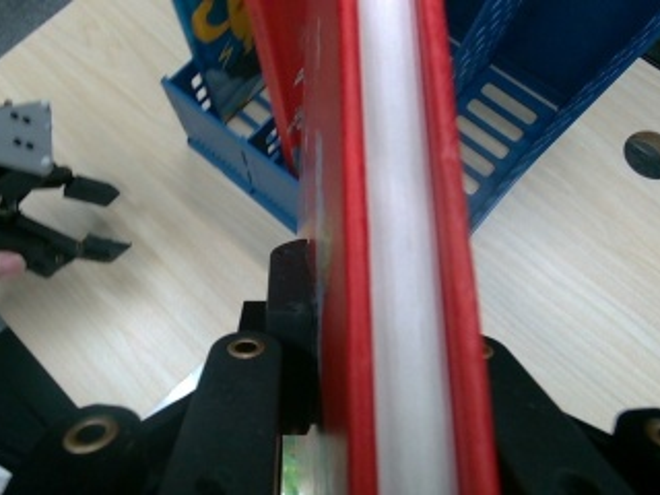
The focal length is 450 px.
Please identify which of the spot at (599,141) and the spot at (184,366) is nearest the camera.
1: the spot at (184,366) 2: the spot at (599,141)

1: the spot at (184,366)

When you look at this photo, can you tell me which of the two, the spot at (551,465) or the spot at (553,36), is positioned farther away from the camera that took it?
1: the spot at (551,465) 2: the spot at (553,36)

2: the spot at (553,36)

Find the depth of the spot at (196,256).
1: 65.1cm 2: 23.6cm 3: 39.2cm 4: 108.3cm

3: 39.2cm

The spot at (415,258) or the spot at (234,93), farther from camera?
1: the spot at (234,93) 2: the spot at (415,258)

1: the spot at (234,93)

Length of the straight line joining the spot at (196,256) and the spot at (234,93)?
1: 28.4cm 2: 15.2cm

2: 15.2cm

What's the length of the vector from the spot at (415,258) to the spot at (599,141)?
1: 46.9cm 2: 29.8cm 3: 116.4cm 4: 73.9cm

1: 46.9cm

